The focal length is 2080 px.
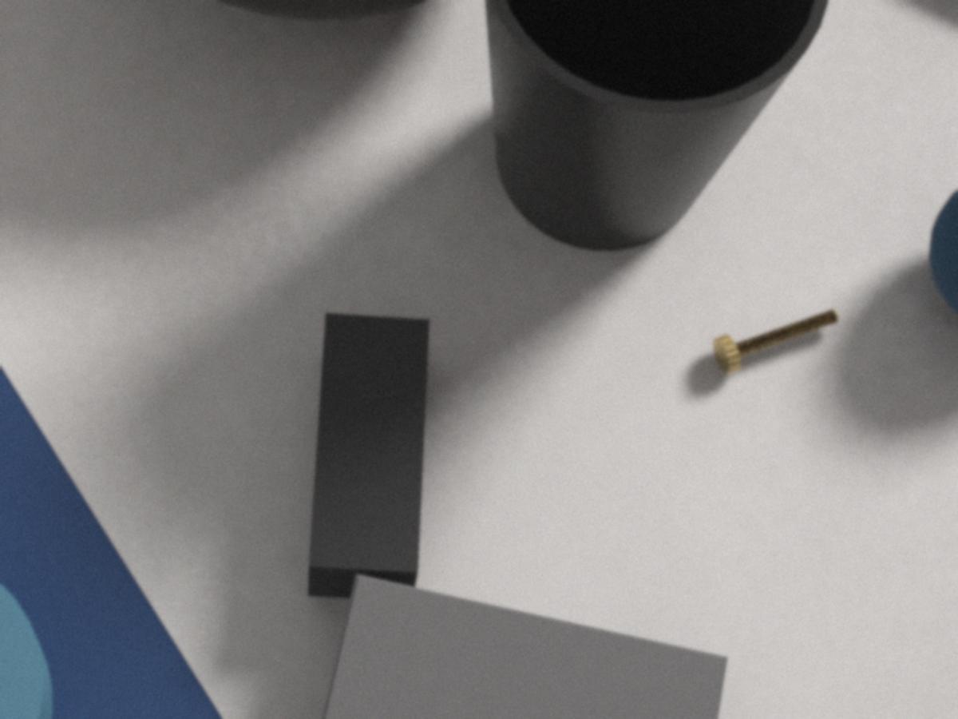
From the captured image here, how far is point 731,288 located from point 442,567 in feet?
0.35

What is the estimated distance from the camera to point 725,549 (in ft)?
1.68

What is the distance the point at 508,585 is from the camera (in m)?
0.50

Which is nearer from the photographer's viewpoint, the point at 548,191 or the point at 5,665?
the point at 5,665

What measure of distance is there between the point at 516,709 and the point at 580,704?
1.4 cm

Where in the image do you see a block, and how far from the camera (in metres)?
(369, 453), 0.487 metres

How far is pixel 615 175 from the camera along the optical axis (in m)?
0.49

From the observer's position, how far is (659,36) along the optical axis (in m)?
0.54

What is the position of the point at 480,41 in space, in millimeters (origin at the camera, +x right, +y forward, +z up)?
(1, 561, 86)

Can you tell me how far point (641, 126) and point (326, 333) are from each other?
0.10m

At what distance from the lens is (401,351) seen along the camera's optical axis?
19.59 inches

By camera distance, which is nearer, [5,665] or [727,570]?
[5,665]

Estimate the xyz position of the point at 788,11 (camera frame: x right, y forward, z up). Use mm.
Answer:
(72, 483, 81)

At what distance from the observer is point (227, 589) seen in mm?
498

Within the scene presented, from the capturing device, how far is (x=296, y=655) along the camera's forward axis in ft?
1.62

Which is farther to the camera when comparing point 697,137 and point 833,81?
point 833,81

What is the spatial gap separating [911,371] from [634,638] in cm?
11.5

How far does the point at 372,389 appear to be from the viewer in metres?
0.49
